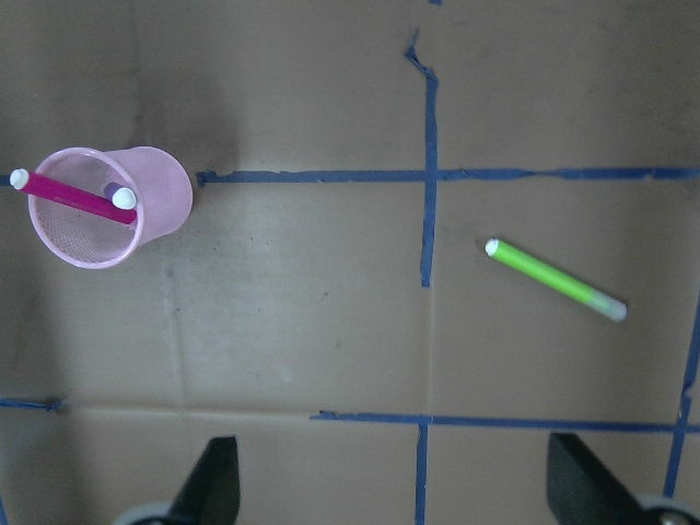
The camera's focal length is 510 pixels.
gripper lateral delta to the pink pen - Left: 0.235 m
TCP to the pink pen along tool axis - 0.204 m
